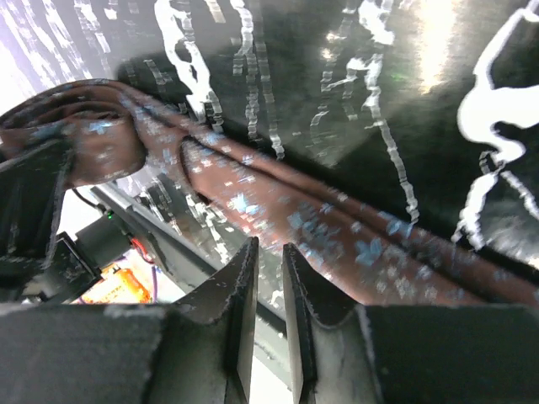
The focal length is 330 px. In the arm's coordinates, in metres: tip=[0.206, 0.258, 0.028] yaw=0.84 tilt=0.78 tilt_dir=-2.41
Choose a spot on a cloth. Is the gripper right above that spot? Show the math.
Cloth: pixel (381, 258)
Where the gripper would land: (274, 244)
Offset right in the picture ≈ 0.045 m
Offset up in the picture ≈ 0.025 m (measured in the arm's xy plane; from this camera angle, the point appears below the landing spot)
Picture right, in the arm's axes = (cos(yaw), sin(yaw)) = (cos(0.84), sin(0.84)) = (0.667, 0.745)
Picture up, in the arm's axes = (-sin(yaw), cos(yaw)) = (-0.745, 0.667)
Move = offset right × picture right + offset up × picture up = 0.045 × (0.667, 0.745) + 0.025 × (-0.745, 0.667) = (0.011, 0.050) m
Goal = tip + move = (0.206, 0.258) + (0.011, 0.050) = (0.217, 0.308) m
Distance to move = √(0.011² + 0.050²) = 0.051 m
Lined up (within 0.02 m)? 0.051 ≥ 0.02, so no
